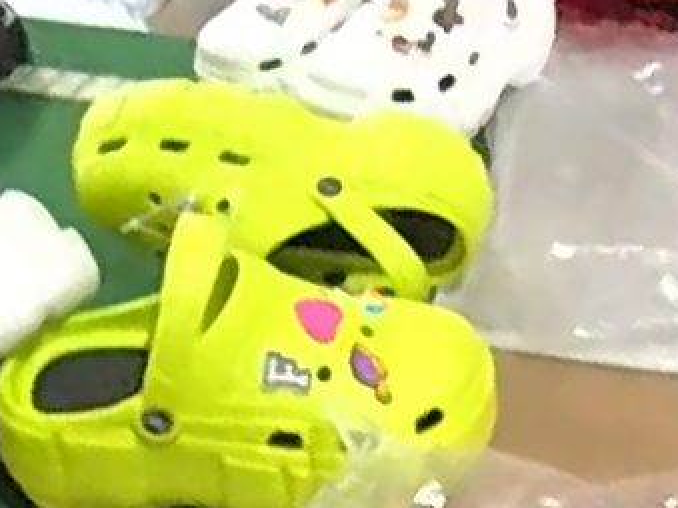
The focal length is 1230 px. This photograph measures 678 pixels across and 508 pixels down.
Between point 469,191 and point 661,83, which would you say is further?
point 661,83

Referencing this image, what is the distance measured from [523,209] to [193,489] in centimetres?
31.1

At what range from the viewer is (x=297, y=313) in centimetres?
61.2

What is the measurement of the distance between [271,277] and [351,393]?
71mm

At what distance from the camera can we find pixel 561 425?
69.4cm

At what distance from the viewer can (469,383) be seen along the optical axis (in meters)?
0.633

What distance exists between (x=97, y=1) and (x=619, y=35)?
534 millimetres

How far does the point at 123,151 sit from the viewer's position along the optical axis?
2.402 ft

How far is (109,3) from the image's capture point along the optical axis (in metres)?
1.239

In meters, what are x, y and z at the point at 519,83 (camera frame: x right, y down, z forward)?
(0.136, -0.129, 0.921)

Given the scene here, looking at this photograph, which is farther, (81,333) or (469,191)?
(469,191)

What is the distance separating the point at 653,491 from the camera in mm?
597

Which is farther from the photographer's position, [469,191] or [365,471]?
[469,191]

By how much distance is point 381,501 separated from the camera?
1.798ft

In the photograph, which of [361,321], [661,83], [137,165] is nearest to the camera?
[361,321]

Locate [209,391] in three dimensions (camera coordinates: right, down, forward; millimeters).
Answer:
(-62, 65, 592)

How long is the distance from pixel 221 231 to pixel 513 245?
24.2 centimetres

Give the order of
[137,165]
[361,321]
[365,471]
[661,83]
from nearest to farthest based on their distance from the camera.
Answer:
1. [365,471]
2. [361,321]
3. [137,165]
4. [661,83]

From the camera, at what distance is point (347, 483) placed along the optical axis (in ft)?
1.758

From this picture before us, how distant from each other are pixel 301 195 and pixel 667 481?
0.260 m

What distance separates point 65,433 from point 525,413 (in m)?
0.256

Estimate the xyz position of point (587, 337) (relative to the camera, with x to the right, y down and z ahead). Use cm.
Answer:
(14.1, 4.7, 68.9)

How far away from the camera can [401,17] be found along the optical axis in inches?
33.25
